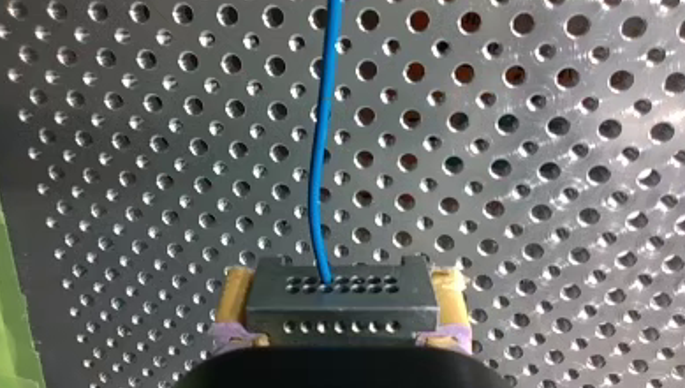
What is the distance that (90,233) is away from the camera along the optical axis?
0.289 meters

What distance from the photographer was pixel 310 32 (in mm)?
220

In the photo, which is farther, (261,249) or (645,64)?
(261,249)

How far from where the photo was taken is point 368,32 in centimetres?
21.6

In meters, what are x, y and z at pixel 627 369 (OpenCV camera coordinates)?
(0.143, 0.088, 0.265)

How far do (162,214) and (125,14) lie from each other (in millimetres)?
98

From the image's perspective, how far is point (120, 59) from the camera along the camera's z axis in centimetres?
24.0

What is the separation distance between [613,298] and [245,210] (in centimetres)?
18.3

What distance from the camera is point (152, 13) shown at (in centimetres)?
22.8

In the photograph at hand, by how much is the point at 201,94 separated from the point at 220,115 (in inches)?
0.49

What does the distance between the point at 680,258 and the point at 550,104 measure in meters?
0.093

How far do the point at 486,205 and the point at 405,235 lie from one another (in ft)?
0.134

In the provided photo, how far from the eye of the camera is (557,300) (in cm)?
25.6

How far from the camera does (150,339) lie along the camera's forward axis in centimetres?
31.2

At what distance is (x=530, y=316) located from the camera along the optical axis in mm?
263

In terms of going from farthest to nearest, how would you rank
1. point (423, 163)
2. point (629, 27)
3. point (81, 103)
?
point (81, 103) → point (423, 163) → point (629, 27)

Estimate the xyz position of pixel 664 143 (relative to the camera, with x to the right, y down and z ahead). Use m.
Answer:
(0.130, -0.020, 0.217)

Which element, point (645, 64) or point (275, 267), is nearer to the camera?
point (275, 267)

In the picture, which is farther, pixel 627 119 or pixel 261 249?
pixel 261 249

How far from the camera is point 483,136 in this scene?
228 millimetres

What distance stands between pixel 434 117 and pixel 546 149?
0.049 m

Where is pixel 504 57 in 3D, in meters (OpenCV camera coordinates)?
(0.064, -0.054, 0.213)

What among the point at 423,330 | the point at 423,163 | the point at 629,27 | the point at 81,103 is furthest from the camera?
the point at 81,103
